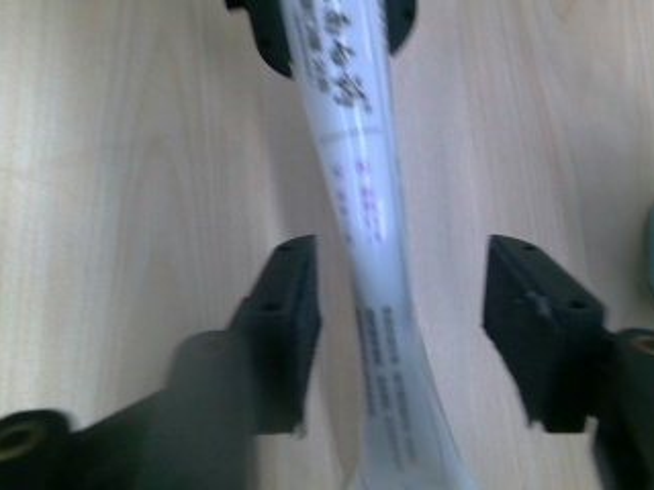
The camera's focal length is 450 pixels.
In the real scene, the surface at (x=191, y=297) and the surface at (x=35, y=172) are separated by 69 mm, point to point.
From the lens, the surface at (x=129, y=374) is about 151 mm away.
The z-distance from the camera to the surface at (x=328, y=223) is 164 mm.
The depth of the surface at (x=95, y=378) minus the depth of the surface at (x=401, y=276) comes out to 41 mm.
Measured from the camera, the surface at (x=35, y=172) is 160 mm away.
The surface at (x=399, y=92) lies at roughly 175 mm from the camera.
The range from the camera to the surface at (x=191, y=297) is 156 mm.
